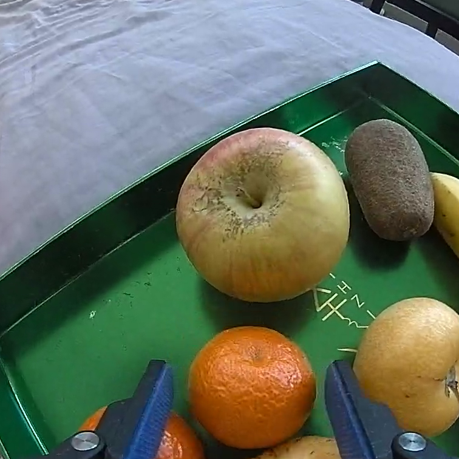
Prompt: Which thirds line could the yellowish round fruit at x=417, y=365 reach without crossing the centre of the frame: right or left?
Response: right

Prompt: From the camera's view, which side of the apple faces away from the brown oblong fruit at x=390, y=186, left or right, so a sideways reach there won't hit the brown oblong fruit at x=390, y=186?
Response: left

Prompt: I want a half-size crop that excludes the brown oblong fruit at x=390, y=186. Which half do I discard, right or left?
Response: right

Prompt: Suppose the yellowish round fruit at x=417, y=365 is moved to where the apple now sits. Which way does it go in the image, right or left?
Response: left

